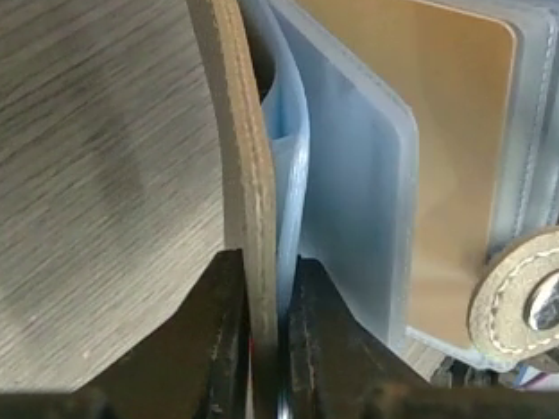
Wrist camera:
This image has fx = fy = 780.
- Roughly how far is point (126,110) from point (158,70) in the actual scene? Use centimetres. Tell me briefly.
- 1.3 cm
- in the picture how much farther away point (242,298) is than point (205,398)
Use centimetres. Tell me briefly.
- Around 3.6 cm, I think.
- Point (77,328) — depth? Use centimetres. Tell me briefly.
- Somewhere near 19.2 cm.
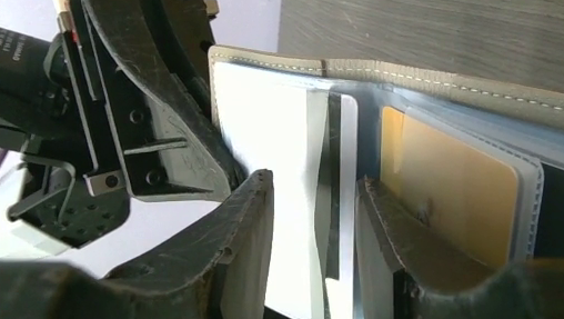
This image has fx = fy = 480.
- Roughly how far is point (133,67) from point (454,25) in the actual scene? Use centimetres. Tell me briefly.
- 19.6 cm
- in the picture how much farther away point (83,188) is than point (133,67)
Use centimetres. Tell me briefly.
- Around 12.1 cm, I think.
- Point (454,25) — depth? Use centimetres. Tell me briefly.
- Somewhere near 29.1 cm.
